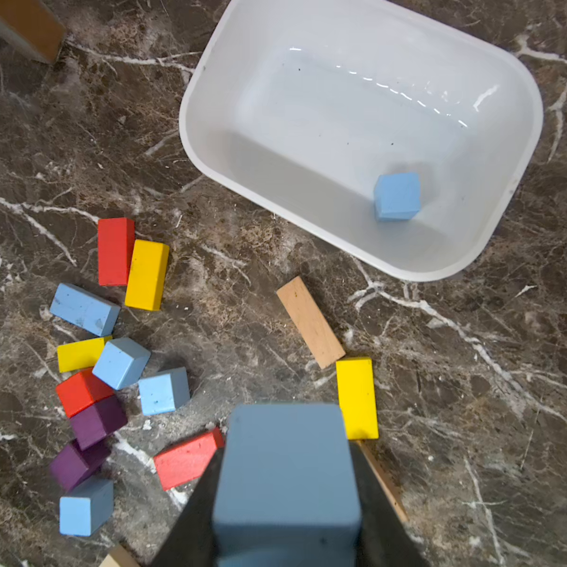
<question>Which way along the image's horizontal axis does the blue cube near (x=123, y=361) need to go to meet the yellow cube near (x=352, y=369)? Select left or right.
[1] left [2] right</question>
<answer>2</answer>
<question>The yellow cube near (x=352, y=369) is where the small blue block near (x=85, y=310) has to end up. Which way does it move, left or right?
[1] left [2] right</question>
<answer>2</answer>
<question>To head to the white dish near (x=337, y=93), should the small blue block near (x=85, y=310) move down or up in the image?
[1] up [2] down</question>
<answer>1</answer>
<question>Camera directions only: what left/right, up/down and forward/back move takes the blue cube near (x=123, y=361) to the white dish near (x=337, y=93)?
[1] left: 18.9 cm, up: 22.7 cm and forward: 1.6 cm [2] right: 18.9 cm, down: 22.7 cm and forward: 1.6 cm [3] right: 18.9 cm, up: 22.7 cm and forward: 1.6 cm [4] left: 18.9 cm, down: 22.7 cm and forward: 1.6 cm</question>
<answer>3</answer>
